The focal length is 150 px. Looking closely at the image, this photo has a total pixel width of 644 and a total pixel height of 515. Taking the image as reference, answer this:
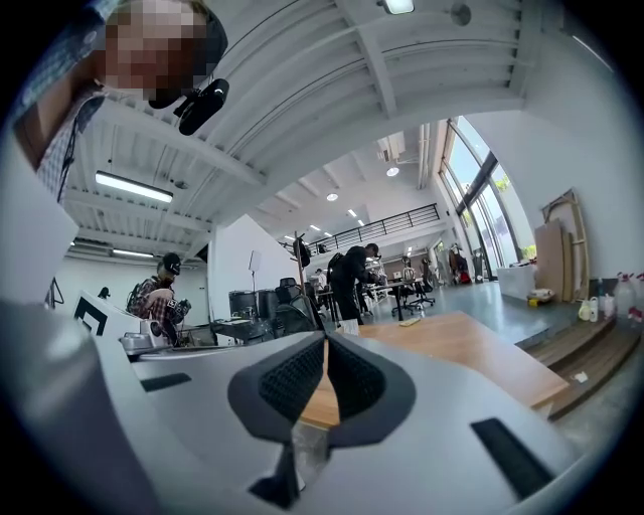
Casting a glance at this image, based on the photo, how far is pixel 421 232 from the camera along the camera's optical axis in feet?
18.066

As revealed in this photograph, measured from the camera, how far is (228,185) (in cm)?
207.2

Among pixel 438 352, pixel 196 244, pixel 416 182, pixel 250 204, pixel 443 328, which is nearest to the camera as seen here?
pixel 438 352

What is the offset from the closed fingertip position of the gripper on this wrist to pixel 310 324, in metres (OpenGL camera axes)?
(-0.113, -0.469, -1.039)

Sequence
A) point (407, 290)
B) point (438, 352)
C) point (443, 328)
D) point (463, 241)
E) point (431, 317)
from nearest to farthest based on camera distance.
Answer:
point (438, 352) → point (443, 328) → point (431, 317) → point (407, 290) → point (463, 241)

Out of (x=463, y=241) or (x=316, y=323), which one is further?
(x=463, y=241)

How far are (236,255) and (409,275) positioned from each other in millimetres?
3501

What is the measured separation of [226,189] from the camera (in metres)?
2.137

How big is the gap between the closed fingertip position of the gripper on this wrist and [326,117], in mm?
2082

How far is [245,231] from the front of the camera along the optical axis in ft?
11.927

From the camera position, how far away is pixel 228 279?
2947 millimetres

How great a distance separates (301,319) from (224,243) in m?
2.807

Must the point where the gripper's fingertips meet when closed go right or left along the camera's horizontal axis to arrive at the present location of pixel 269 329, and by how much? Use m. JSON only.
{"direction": "left", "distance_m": 0.685}

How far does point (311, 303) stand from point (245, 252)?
301.1 cm

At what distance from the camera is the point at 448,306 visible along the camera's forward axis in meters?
2.465

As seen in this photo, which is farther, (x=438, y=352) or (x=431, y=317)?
(x=431, y=317)

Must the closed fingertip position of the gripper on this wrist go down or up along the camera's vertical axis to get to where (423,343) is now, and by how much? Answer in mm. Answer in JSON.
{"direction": "down", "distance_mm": 366}

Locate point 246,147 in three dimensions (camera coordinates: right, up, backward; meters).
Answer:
(-0.998, 1.399, -1.526)

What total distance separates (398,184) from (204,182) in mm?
6643

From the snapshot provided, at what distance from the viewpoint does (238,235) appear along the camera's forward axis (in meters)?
3.400

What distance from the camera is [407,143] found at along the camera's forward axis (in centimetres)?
410.6

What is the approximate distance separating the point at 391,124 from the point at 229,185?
95.55 inches

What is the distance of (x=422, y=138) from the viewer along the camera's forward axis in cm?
343.6

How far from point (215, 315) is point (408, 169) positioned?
310.99 inches

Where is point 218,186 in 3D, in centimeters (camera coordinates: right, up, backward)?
(-172.1, 116.4, -202.0)

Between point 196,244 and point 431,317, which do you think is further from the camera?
point 196,244

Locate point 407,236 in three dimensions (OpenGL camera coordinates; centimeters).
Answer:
(333.5, 89.5, -576.6)
